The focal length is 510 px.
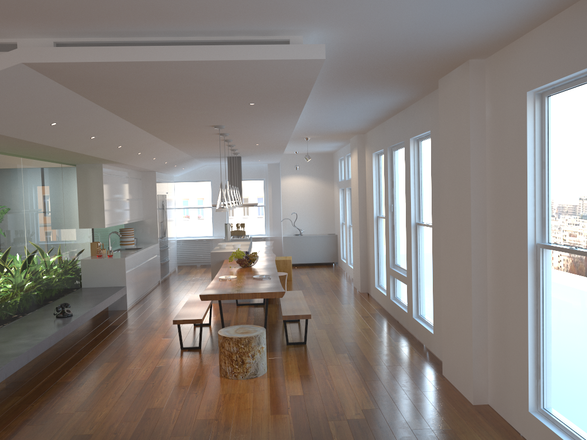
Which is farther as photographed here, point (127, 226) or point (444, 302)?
point (127, 226)

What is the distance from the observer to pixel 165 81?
3.57 m

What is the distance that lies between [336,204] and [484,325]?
827 cm

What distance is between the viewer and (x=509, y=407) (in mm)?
3680

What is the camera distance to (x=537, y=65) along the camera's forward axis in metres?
3.18

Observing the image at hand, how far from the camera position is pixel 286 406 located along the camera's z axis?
13.5 feet

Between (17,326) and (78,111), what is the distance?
264 centimetres

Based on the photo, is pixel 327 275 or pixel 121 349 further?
pixel 327 275

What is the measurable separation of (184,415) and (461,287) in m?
2.45

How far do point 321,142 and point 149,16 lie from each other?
23.6 ft

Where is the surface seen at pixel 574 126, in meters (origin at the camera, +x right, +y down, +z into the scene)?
(1.66, -0.56, 3.01)

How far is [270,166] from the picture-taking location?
1290cm

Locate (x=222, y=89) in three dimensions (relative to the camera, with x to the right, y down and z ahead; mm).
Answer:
(-543, -997, 3868)

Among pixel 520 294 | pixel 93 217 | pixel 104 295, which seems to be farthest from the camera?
pixel 93 217

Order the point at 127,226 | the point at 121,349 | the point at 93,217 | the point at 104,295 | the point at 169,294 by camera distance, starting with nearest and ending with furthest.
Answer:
1. the point at 121,349
2. the point at 104,295
3. the point at 93,217
4. the point at 169,294
5. the point at 127,226

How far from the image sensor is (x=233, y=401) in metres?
4.24

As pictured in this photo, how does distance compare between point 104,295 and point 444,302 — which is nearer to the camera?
point 444,302

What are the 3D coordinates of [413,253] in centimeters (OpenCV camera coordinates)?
(143, 40, 604)

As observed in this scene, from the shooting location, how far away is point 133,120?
17.3ft

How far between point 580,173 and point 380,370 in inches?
106

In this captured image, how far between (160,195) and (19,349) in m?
6.17

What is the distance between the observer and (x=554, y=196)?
3244mm

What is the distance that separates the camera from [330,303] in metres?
7.91
